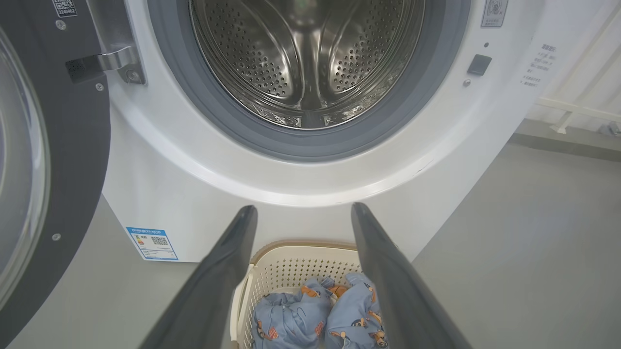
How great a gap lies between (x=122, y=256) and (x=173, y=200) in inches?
10.35

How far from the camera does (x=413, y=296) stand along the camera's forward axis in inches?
2.54

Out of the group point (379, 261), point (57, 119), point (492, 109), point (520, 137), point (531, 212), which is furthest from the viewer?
point (520, 137)

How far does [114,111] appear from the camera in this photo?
0.263m

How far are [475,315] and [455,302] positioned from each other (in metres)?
0.045

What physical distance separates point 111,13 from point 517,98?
1.438ft

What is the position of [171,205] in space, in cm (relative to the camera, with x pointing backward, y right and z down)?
(-36.7, -21.2, 5.6)

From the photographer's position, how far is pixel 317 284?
44.4cm

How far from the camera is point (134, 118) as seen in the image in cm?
27.6

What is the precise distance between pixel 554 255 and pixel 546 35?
0.725 m

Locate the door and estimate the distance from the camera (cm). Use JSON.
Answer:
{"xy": [73, 145], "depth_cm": 20.4}

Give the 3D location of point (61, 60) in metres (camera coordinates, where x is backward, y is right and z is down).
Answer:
(-0.179, -0.196, -0.086)

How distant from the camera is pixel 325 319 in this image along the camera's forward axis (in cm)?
37.4

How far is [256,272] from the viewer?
394mm

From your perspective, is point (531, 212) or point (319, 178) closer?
point (319, 178)

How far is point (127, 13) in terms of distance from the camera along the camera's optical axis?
0.210 metres

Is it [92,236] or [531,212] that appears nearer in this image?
[92,236]

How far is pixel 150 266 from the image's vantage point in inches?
19.06
